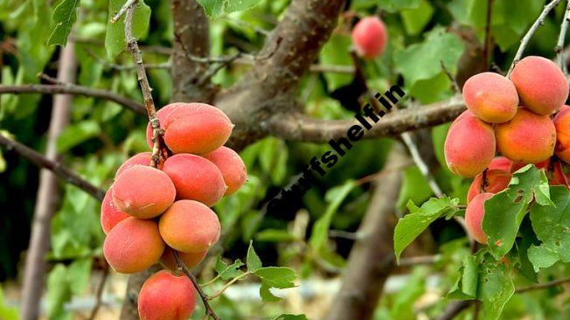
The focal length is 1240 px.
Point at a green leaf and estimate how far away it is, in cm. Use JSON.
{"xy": [512, 208], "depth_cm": 80.6}
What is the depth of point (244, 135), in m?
1.168
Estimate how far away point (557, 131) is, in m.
0.847
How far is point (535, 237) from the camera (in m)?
0.832
